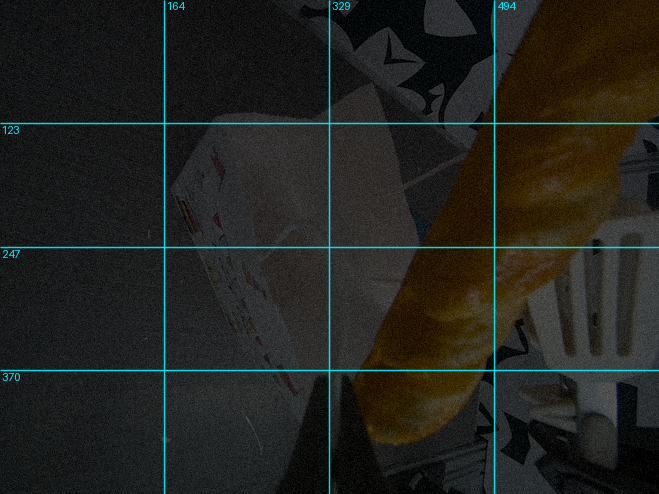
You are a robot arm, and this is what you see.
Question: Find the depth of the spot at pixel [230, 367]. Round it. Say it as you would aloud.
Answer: Forty centimetres

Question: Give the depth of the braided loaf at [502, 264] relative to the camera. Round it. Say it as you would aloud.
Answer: Eight centimetres

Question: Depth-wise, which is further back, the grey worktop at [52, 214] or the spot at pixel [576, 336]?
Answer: The grey worktop at [52, 214]

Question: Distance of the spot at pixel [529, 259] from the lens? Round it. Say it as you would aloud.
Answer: Eight centimetres

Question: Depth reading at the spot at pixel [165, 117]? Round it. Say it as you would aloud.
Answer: Thirty-five centimetres

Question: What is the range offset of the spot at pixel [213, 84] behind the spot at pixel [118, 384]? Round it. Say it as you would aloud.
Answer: Five centimetres

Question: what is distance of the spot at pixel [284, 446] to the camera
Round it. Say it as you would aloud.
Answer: Forty-six centimetres

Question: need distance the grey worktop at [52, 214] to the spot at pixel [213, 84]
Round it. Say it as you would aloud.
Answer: Twenty-four centimetres

